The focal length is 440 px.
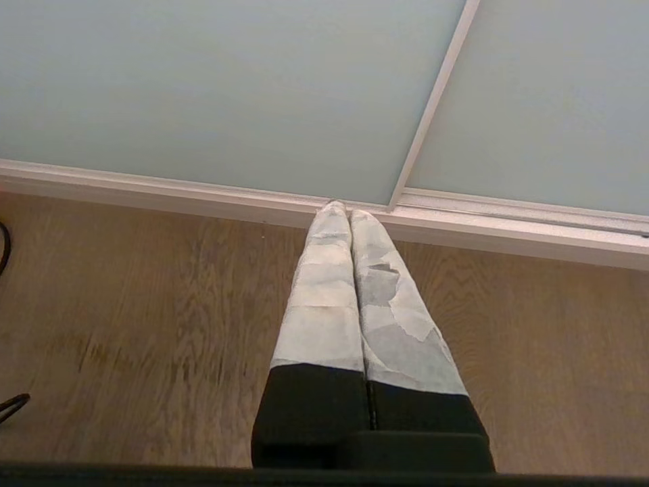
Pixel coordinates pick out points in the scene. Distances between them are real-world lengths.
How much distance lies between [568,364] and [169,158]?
71.6cm

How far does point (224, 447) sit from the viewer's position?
61.8 cm

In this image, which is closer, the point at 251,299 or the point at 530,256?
the point at 251,299

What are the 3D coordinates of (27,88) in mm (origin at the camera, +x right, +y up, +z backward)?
(-395, 206, -560)

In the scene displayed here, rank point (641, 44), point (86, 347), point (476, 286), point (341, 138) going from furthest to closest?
point (476, 286), point (86, 347), point (341, 138), point (641, 44)

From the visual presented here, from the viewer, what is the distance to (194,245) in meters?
0.752

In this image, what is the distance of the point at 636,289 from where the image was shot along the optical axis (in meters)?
0.785

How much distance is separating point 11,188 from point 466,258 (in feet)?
2.708

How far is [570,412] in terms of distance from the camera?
68.4 cm

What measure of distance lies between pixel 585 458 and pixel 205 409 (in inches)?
22.29

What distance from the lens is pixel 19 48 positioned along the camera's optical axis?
19.72 inches

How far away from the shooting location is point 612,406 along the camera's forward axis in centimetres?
69.3

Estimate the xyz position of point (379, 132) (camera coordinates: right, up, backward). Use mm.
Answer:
(70, 142, -562)

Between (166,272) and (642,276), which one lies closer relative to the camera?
(166,272)

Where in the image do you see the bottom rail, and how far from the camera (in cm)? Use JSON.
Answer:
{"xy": [546, 233], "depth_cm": 72.4}

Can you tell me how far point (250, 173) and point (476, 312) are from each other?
1.434ft

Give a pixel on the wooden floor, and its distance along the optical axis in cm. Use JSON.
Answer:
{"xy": [140, 324], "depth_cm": 68.6}

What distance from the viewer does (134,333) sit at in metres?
0.678

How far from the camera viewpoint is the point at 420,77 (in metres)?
0.480
